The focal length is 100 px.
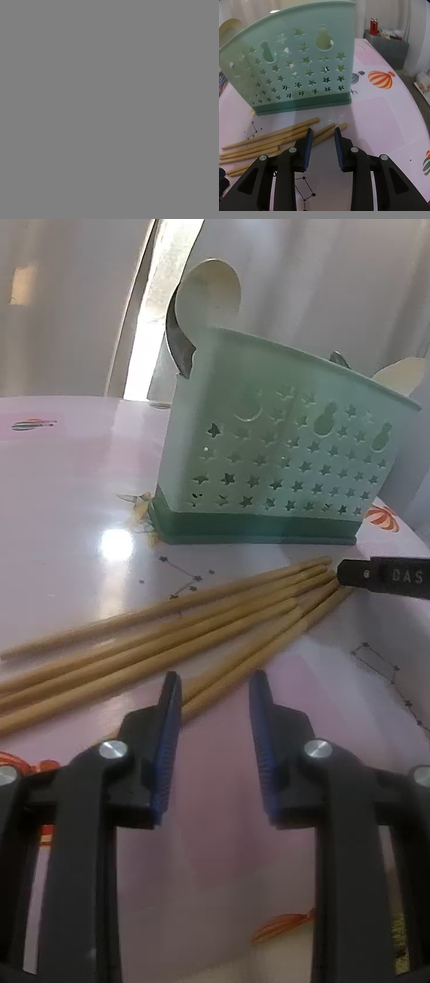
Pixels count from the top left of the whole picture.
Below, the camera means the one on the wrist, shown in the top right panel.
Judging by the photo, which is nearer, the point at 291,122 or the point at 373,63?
the point at 291,122

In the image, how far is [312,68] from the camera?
10.3 cm

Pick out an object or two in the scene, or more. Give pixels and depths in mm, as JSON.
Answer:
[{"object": "grey box", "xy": [387, 47], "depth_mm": 715}, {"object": "table", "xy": [381, 113], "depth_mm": 139}, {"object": "chopsticks", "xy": [267, 139], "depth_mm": 131}, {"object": "holder", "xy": [295, 68], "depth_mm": 100}]

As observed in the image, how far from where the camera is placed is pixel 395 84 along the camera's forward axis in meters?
0.175

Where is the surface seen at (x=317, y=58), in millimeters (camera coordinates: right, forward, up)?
(-8, 93, 48)

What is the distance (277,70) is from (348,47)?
8.0 cm

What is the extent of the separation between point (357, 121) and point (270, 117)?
0.145 meters

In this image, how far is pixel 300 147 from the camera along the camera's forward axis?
0.084 metres

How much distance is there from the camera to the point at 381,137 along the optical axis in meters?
0.117

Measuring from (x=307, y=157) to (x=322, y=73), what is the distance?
0.089 m

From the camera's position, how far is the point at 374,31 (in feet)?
2.209

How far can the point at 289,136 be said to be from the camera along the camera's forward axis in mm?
132

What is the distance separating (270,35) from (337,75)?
8.7cm

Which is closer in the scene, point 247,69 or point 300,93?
point 247,69

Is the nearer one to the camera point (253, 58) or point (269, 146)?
point (253, 58)

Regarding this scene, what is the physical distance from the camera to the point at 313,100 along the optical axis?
14.5cm

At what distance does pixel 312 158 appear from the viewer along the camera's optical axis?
113 millimetres

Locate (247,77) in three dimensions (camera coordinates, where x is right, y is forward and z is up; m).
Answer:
(-0.100, 0.097, 0.036)
